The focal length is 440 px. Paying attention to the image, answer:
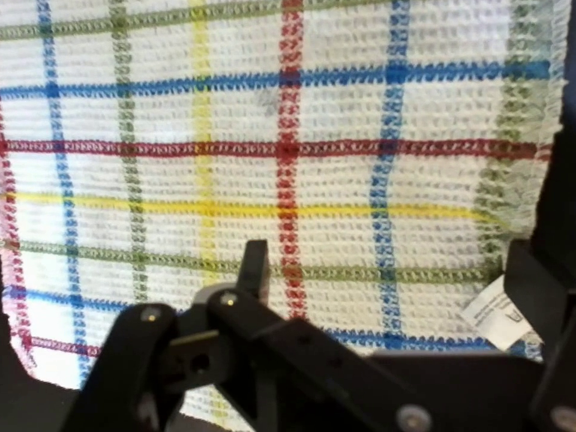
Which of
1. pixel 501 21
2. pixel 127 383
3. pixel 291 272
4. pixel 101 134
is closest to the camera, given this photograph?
pixel 127 383

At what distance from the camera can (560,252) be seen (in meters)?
0.162

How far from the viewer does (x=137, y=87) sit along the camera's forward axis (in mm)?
212

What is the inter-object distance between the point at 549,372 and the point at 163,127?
0.603ft

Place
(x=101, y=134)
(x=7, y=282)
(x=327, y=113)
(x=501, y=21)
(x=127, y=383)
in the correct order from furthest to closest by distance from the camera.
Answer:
1. (x=7, y=282)
2. (x=101, y=134)
3. (x=327, y=113)
4. (x=501, y=21)
5. (x=127, y=383)

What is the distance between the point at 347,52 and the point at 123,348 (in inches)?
5.32

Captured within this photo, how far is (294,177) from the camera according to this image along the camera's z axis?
0.625ft

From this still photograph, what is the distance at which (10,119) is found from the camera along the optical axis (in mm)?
243

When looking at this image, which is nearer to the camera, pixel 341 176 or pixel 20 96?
pixel 341 176

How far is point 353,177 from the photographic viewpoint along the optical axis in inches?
7.17

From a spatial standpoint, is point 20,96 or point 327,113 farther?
point 20,96

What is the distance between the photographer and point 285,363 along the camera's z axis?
8.6 cm

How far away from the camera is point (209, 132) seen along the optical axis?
20.2 centimetres

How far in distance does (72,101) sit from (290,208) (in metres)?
0.126

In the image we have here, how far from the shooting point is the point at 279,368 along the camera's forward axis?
0.295 ft

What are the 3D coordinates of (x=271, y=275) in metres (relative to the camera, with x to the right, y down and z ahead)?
(-0.008, 0.028, 0.205)

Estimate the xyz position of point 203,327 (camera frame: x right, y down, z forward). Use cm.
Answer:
(-2.2, 2.9, 11.4)

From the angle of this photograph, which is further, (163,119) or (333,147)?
(163,119)

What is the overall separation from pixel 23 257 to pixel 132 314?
18.8cm

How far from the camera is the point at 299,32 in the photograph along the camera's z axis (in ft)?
0.588

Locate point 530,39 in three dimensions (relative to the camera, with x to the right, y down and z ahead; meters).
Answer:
(0.085, -0.062, 0.151)

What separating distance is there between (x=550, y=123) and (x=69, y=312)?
0.254 meters
